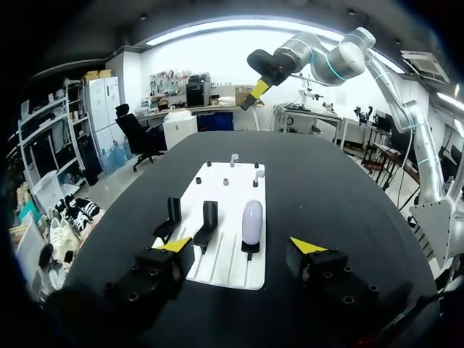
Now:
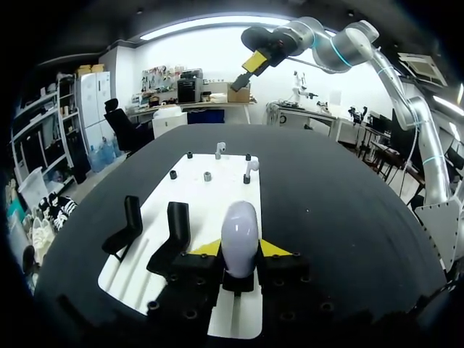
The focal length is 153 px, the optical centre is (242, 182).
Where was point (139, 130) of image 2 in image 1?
[150, 133]
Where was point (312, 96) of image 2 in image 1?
[317, 97]
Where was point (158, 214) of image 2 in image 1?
[191, 211]
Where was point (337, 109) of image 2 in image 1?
[343, 110]
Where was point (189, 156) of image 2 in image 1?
[209, 165]
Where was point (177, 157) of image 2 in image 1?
[198, 165]
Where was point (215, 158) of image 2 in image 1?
[230, 166]
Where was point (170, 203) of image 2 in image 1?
[204, 201]
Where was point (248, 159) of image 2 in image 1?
[256, 167]
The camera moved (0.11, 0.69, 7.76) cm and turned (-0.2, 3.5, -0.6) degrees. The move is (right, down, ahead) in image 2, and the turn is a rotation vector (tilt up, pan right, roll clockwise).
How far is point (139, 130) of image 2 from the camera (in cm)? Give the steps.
In image 1: (150, 133)
Lens distortion: too large to triangulate
Estimated depth: about 177.2 cm
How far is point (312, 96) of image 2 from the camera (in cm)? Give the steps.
In image 1: (317, 97)
Lens distortion: too large to triangulate
Estimated depth: about 210.9 cm
